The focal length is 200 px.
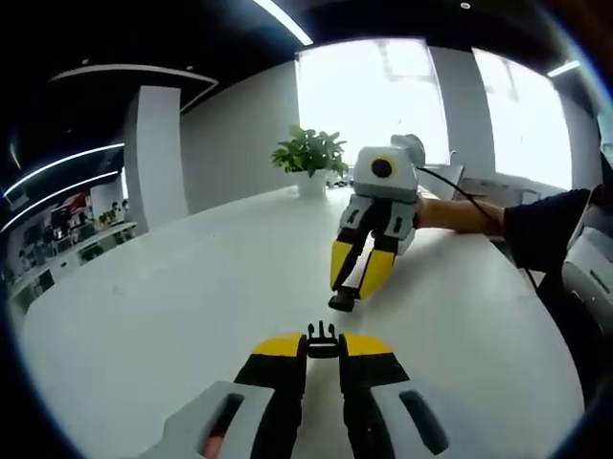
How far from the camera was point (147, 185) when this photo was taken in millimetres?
1776

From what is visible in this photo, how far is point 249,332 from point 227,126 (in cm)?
301.7

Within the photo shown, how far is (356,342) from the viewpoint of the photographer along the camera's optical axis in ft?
0.301

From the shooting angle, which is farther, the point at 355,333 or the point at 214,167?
the point at 214,167

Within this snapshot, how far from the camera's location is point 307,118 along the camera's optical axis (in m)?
2.085

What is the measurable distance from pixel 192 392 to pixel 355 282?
0.194 meters

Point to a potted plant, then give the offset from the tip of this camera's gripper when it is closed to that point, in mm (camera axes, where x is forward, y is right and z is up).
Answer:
(309, 158), offset (724, -25, 414)

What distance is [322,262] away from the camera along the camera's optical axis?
0.279 metres

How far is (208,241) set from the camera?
16.96 inches

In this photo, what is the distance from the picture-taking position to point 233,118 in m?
2.283

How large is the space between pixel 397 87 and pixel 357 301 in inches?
96.00

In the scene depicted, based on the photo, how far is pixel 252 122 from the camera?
223.8cm

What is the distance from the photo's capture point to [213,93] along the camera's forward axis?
2218 millimetres

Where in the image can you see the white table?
(163, 316)

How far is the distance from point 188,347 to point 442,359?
0.675 feet

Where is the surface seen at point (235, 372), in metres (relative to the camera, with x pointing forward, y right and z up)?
(0.117, -0.059, -0.096)

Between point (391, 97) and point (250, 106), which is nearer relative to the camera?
point (391, 97)

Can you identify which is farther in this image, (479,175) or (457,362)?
(479,175)

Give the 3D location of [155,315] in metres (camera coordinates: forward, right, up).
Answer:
(0.174, -0.192, -0.089)
